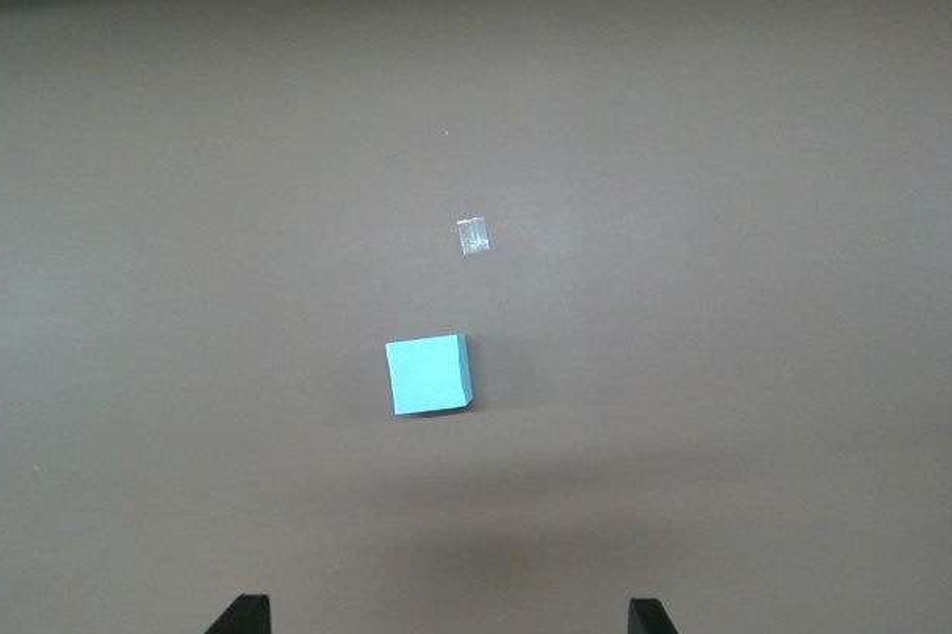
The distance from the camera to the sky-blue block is 50 cm.
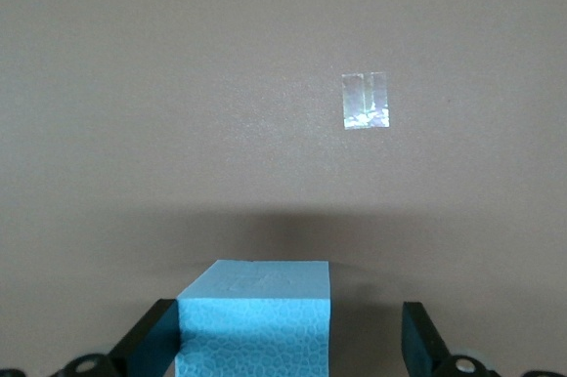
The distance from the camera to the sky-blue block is 15 cm.
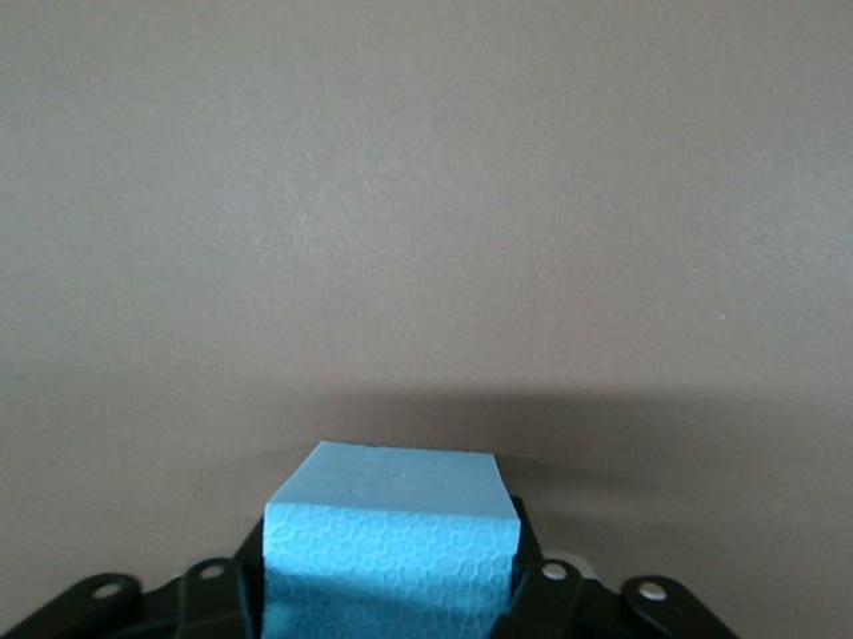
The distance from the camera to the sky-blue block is 12 cm.
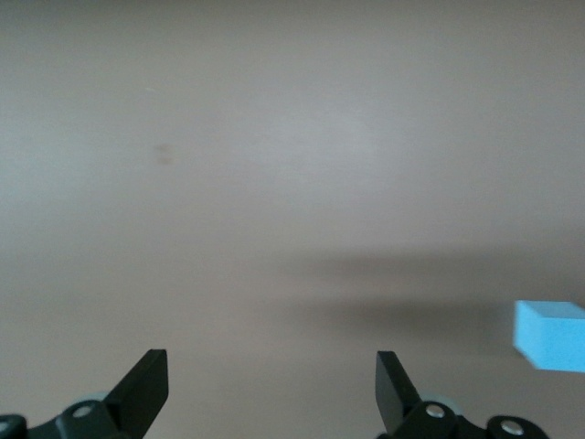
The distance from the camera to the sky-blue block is 38 cm.
